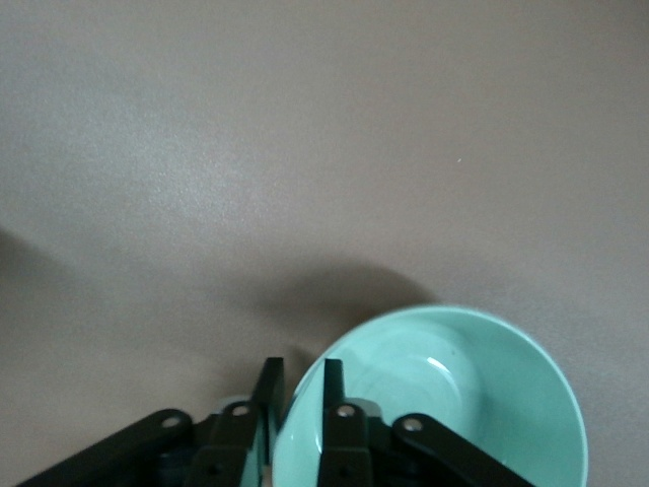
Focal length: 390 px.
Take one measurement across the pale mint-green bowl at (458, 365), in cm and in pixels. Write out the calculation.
Actual size ≈ 10.8 cm
Edges: (294, 396), (574, 396)
Size in pixels = 574 - 294 = 280 px
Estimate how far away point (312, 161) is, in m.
0.187
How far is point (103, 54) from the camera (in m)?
0.179
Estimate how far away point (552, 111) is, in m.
0.195
